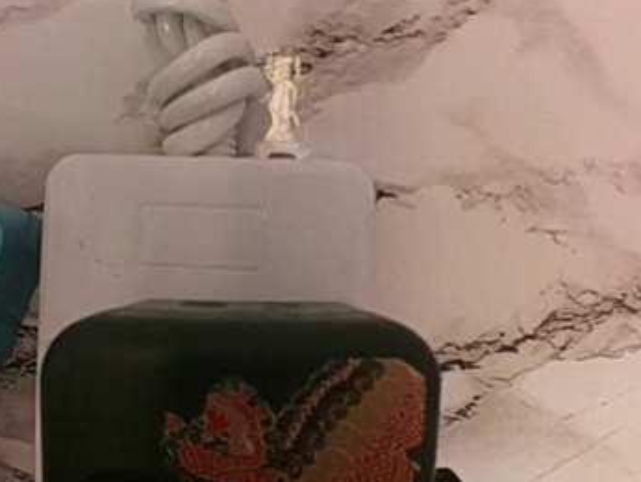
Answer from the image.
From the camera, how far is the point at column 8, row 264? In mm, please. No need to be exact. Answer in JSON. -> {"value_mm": 148}
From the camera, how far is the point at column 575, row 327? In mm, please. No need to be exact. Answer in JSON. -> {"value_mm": 177}
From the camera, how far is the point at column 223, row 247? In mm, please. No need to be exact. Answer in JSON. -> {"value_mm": 140}
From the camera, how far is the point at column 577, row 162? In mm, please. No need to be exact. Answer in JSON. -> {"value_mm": 180}
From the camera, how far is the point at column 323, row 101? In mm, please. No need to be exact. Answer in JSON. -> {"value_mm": 177}
